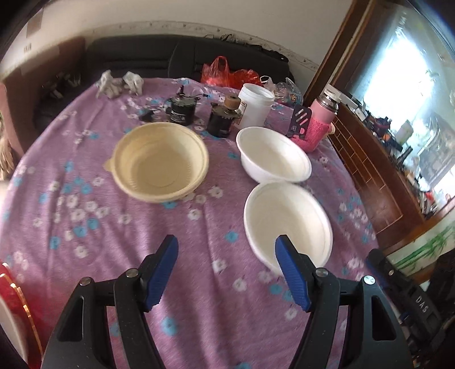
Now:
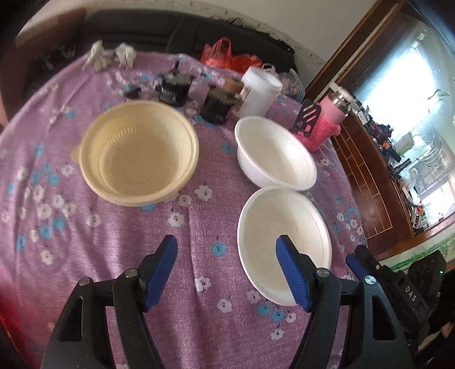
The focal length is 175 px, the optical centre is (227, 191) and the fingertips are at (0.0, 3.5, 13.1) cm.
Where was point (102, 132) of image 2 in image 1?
[127, 148]
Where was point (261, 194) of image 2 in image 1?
[261, 188]
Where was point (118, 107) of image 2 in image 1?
[137, 128]
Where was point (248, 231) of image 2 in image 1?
[254, 221]
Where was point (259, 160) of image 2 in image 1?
[259, 161]
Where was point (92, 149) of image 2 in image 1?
[122, 162]
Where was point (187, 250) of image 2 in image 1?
[204, 238]
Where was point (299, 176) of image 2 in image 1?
[295, 171]
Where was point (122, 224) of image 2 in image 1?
[150, 220]
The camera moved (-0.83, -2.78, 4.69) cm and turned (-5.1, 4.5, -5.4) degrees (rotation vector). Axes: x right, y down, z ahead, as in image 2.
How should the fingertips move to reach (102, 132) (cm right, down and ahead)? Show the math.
Same point in image 1: (127, 148)
Lens distortion: too large to triangulate
Depth by eye ≈ 17.0 cm
Right of the camera ≈ -15.7 cm
Down from the camera ≈ -7.5 cm
Offset = (right, down, depth) - fingertips = (-15.7, -7.5, 17.0) - (0.0, 3.5, 13.1) = (-15.7, -11.0, 3.9) cm
Between the fingers? no
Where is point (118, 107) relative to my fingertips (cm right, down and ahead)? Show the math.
Same point in image 1: (137, 128)
Lens distortion: too large to triangulate
Depth by eye ≈ 17.6 cm
Right of the camera ≈ -14.2 cm
Down from the camera ≈ -10.9 cm
Offset = (right, down, depth) - fingertips = (-14.2, -10.9, 17.6) - (0.0, 3.5, 13.1) = (-14.2, -14.4, 4.5) cm
Between the fingers? no
